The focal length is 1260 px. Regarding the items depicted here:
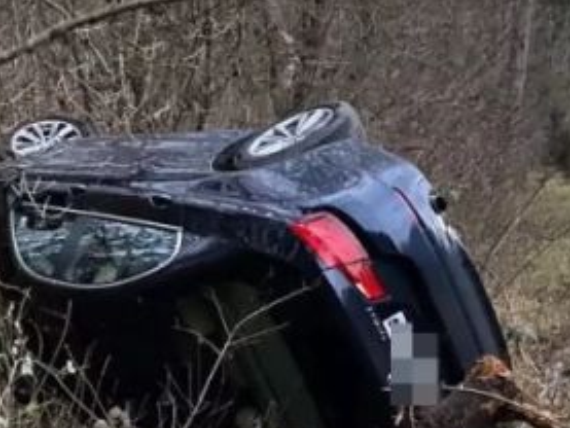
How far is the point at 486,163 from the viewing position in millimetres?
11766

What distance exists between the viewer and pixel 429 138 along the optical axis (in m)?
10.7

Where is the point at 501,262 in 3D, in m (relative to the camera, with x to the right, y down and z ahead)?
(1.99, 0.45, 11.72)

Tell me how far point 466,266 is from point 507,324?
5.51 m

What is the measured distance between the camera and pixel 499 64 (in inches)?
492

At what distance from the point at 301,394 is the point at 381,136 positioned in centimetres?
609

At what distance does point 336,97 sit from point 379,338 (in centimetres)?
568

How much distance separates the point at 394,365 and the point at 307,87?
5.50 meters

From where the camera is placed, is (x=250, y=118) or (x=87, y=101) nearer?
(x=87, y=101)

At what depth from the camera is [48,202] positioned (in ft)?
14.3

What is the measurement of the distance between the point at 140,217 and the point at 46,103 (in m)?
2.55

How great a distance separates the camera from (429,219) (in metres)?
4.32

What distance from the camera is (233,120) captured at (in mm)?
8683

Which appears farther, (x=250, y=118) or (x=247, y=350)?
(x=250, y=118)

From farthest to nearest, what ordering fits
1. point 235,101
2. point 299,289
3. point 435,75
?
point 435,75 → point 235,101 → point 299,289

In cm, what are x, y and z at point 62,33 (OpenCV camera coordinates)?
(-37, -30, 211)

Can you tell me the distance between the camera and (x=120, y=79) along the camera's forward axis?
24.3 feet

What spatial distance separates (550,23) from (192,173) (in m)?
10.9

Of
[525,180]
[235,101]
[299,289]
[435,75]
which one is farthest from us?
[525,180]

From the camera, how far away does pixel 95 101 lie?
7.15m

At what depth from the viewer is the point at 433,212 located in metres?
4.38

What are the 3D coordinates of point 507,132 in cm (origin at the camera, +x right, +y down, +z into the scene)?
(216, -79, 1240)

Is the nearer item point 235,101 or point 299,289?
point 299,289
